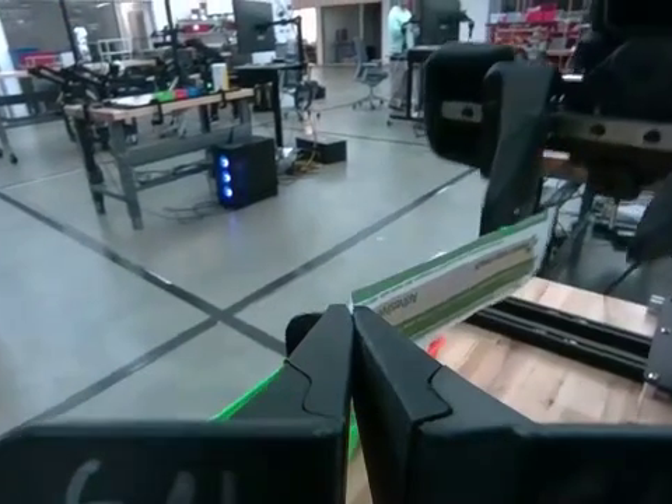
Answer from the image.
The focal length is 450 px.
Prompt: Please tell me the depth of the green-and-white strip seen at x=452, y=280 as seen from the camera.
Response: About 0.13 meters

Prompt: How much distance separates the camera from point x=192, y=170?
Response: About 3.71 meters

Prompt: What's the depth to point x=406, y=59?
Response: About 5.40 meters

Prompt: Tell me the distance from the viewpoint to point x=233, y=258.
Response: About 2.78 meters

